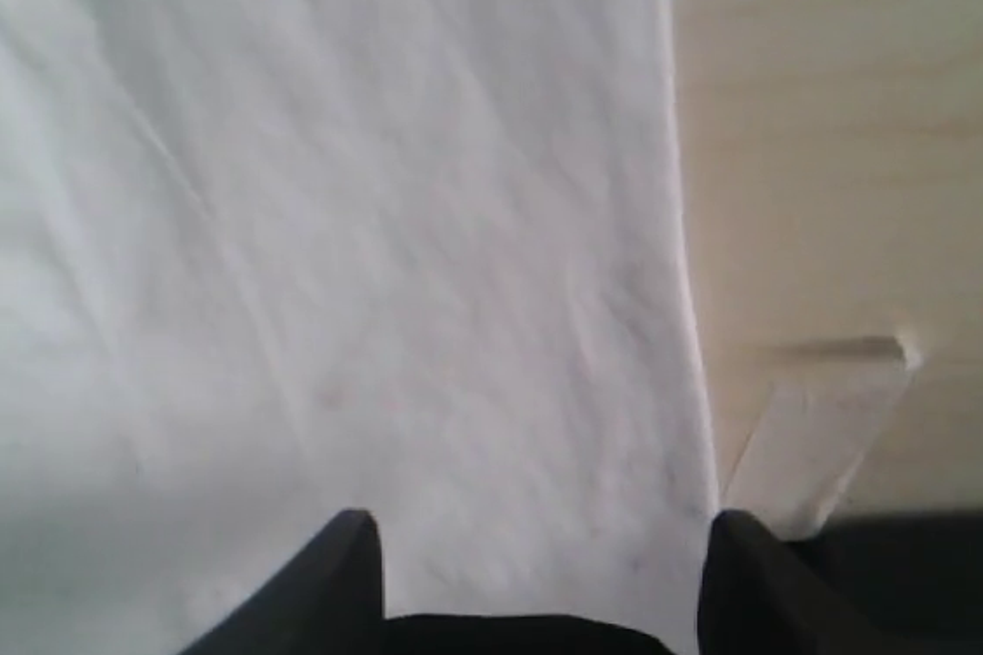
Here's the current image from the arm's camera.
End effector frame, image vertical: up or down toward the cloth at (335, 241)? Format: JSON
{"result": "up"}

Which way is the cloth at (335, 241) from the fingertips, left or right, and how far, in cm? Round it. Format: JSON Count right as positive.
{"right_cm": -4}

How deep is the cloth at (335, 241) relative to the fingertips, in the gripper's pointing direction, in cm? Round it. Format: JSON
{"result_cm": 5}

